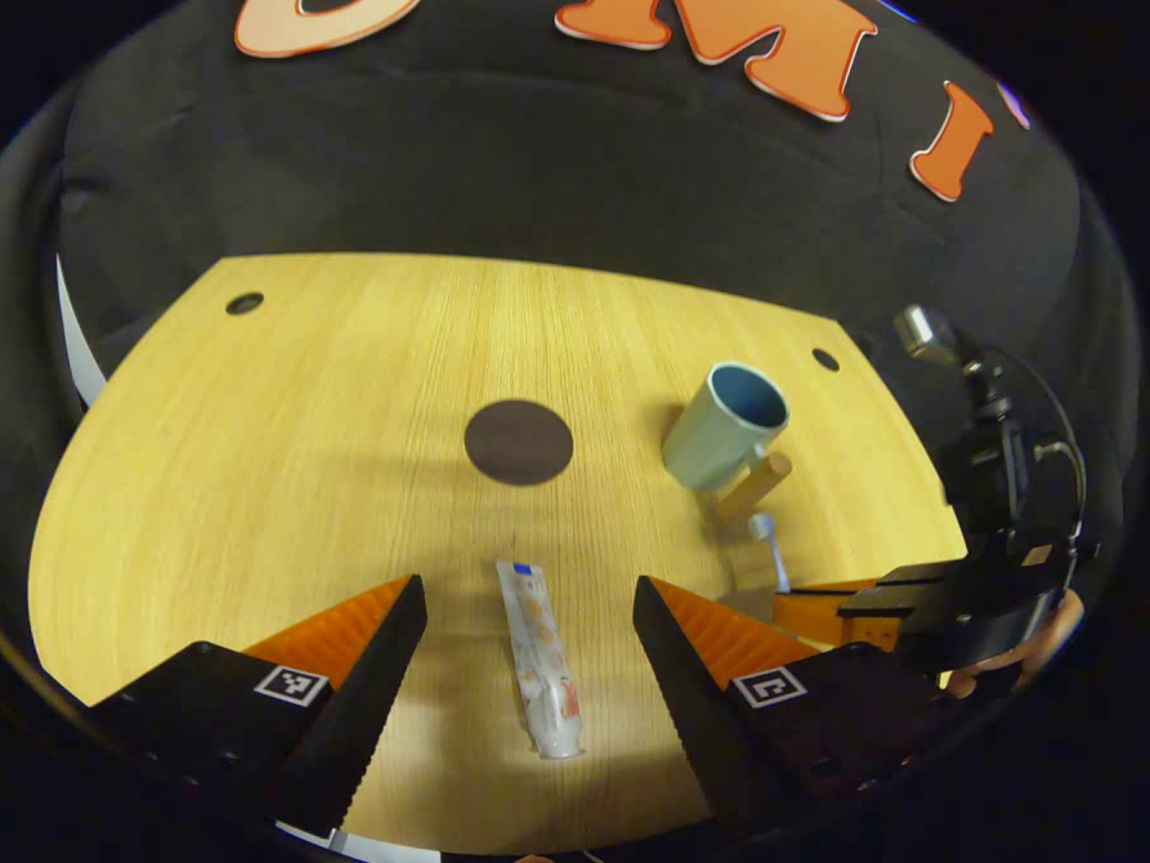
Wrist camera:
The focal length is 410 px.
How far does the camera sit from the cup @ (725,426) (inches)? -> That's 10.2 inches.
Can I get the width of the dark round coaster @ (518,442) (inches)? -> 3.5 inches, roughly.
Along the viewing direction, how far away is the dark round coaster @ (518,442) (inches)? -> It's 13.0 inches away.
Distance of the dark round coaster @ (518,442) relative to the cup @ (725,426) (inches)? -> approx 6.3 inches
